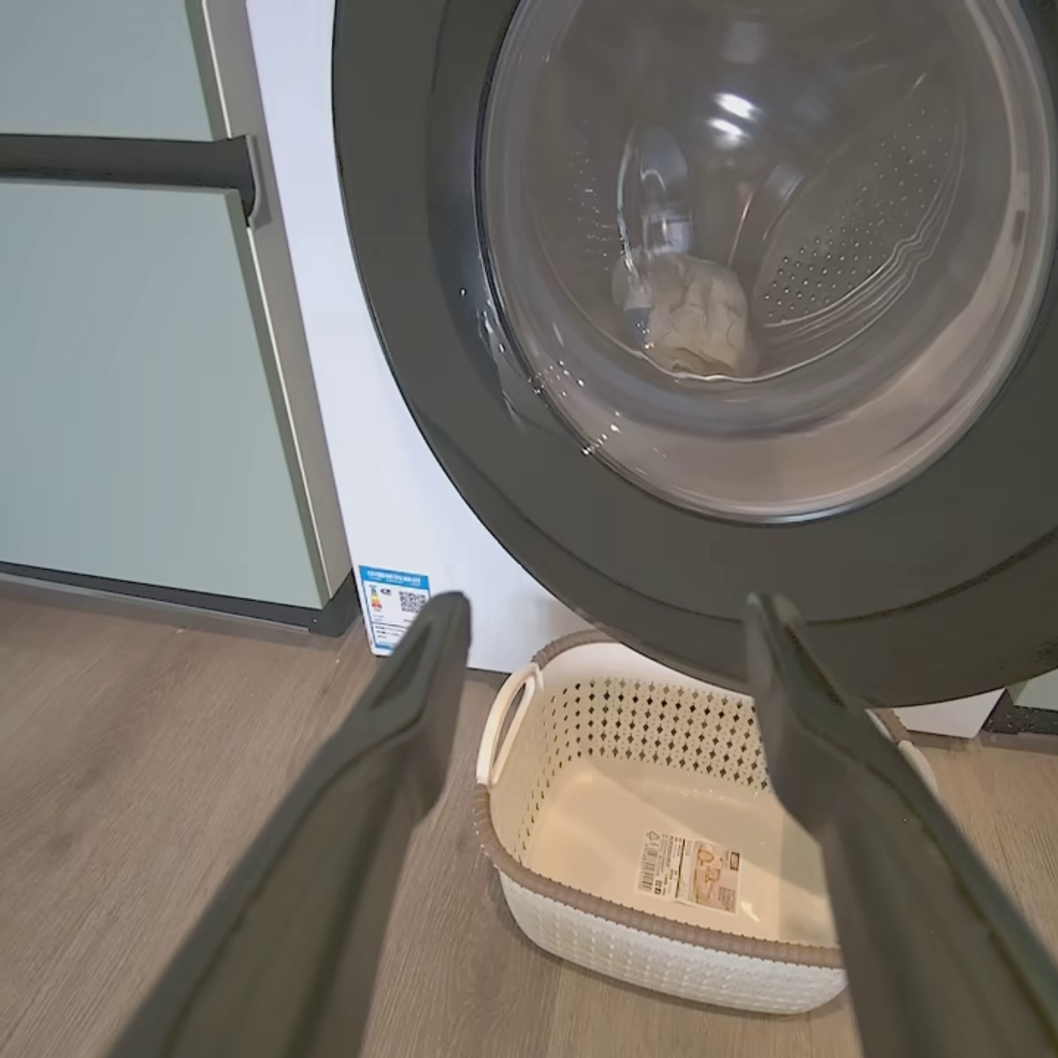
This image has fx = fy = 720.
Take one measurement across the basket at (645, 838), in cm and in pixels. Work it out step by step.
Physical span ≈ 27.8 cm
Edges: (556, 643), (721, 1005)
Span in the image = √((721 - 556)² + (1005 - 643)²) = 398 px
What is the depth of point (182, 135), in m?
0.454
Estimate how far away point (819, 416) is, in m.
0.515
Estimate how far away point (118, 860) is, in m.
0.606
